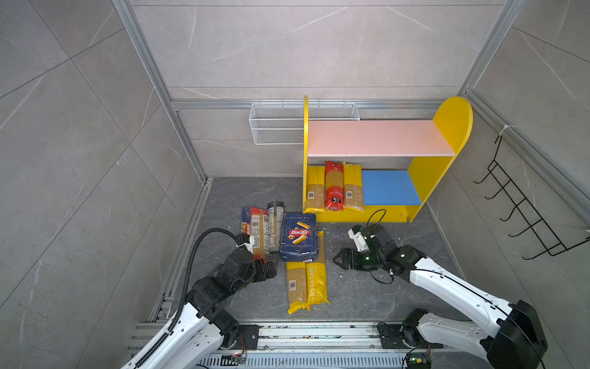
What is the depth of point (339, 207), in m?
0.890
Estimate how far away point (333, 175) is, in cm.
99.0
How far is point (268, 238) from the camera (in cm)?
95.7
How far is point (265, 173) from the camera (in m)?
1.260
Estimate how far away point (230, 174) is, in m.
1.255
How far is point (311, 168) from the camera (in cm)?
102.9
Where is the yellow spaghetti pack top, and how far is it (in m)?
(315, 176), 0.997 m
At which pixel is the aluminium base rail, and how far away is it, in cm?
(246, 344), 73.4 cm
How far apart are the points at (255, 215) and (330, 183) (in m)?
0.367
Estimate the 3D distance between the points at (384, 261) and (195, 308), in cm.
47.6
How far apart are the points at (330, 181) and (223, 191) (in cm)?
57.0
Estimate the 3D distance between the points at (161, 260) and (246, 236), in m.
0.462
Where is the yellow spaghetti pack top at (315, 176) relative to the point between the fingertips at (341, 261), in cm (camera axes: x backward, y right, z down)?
-19.9, -7.8, -31.9
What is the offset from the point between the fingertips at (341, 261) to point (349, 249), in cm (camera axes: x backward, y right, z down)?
8.5, 1.1, -6.3
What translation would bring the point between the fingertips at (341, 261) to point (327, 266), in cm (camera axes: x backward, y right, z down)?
-11.1, -3.6, 5.5
